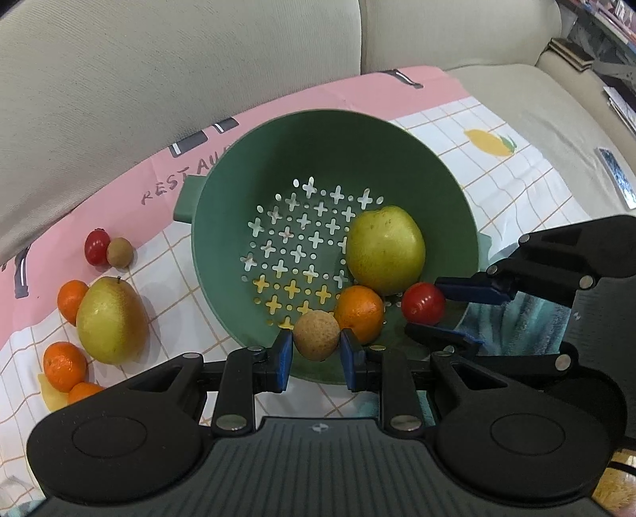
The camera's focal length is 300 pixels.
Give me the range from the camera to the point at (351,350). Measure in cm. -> 11.3 cm
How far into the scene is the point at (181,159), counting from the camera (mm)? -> 283 mm
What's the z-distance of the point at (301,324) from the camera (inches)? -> 5.6 in
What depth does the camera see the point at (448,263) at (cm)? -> 21.2 cm
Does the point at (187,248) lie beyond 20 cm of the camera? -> Yes
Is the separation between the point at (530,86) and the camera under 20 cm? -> No
